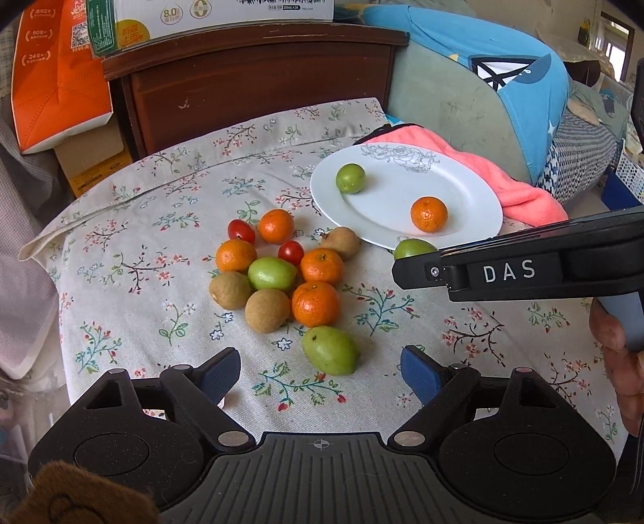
(1) Can you measure the small green fruit at (334, 353) to the tangerine at (236, 253)?
Solution: 10.1 cm
(2) Before I do anything, I need to know how wide the small green fruit at (334, 353) is.
Solution: 3.5 cm
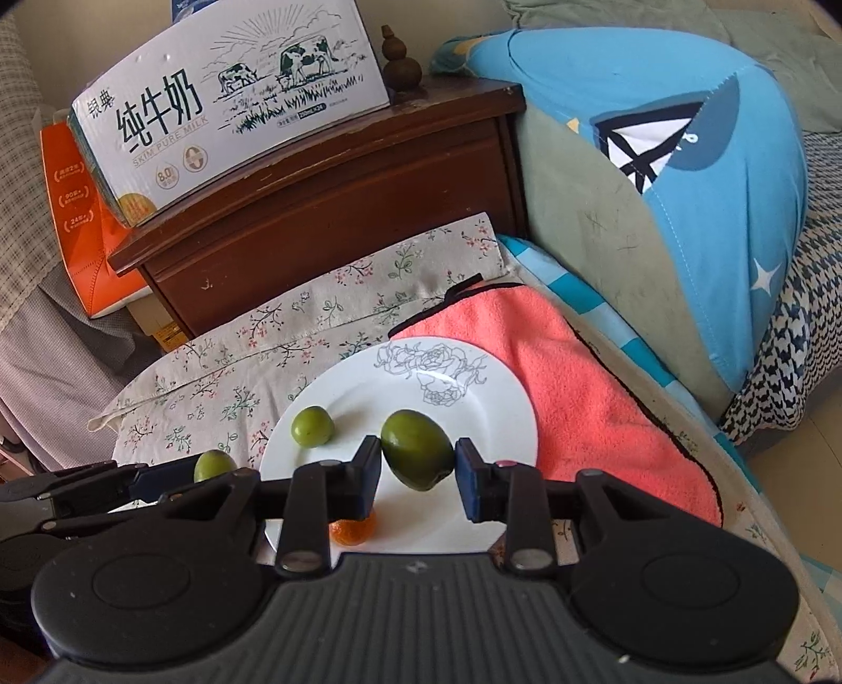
(3) Can you measure the green fruit at (416, 447) to the white plate at (442, 378)?
Solution: 16.5 cm
(4) Before I do anything, I need to know how wide the green fruit at (416, 447) is.
Solution: 2.3 cm
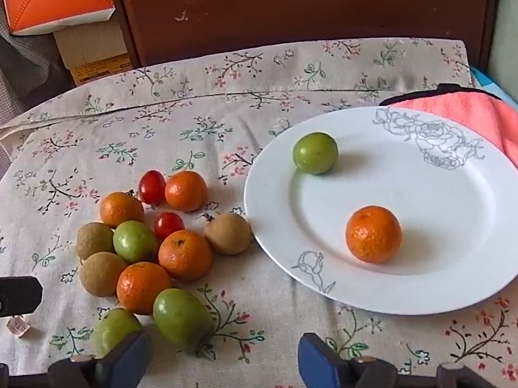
(5) Can you measure the green fruit at (314, 151) to the small orange at (372, 232)?
Solution: 8.7 cm
